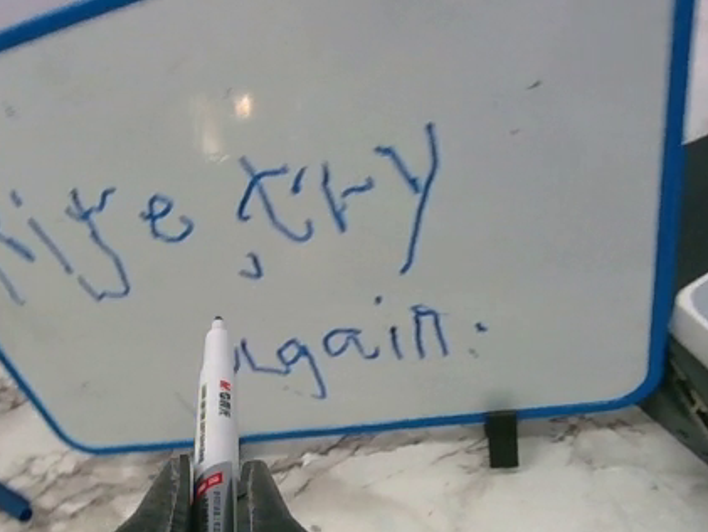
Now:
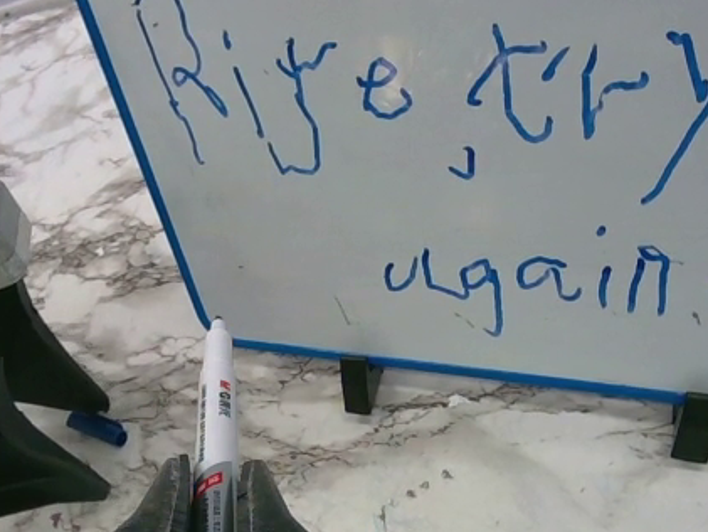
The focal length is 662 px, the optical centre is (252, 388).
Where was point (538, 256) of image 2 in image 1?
[336, 329]
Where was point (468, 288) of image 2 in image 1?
[287, 365]
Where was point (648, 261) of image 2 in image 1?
[421, 317]
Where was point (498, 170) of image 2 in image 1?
[281, 268]
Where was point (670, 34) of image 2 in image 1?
[377, 149]
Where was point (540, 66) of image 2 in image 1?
[288, 183]
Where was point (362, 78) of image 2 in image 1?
[145, 213]
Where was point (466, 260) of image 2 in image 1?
[279, 342]
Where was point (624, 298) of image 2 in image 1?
[414, 349]
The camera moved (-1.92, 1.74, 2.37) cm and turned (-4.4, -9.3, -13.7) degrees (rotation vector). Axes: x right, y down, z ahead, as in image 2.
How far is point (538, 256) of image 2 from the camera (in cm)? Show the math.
Match in image 1: (336, 329)
Lens distortion: small
Corrected for the turn = (336, 329) rotated by (4.4, 9.3, 13.7) degrees = (467, 310)
Parallax in x = 467 - 538 = -71 px
Pixels from centre = 467 - 252 = 215 px
Depth = (focal length * move right - pixels from centre * move ahead) / parallax = (662 * (-1.92) - 215 * 2.37) / (-71) = (-1271.04 - 509.55) / (-71) = -1780.59 / (-71) = 25.1 cm
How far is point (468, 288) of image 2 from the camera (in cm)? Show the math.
Match in image 1: (287, 365)
Lens distortion: small
Corrected for the turn = (287, 365) rotated by (4.4, 9.3, 13.7) degrees = (407, 335)
Parallax in x = 407 - 468 = -61 px
Pixels from centre = 407 - 252 = 155 px
Depth = (focal length * move right - pixels from centre * move ahead) / parallax = (662 * (-1.92) - 155 * 2.37) / (-61) = (-1271.04 - 367.35) / (-61) = -1638.39 / (-61) = 26.9 cm
